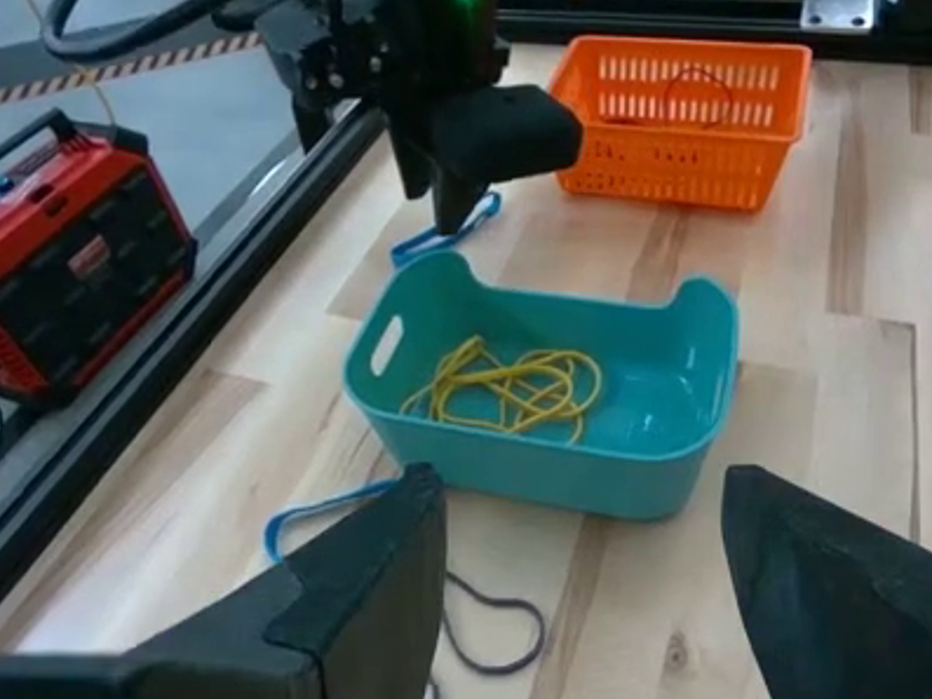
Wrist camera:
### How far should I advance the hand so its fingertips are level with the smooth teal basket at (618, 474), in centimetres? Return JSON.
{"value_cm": 15.6}

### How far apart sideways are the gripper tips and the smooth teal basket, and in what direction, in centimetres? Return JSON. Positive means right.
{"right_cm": 2.6}

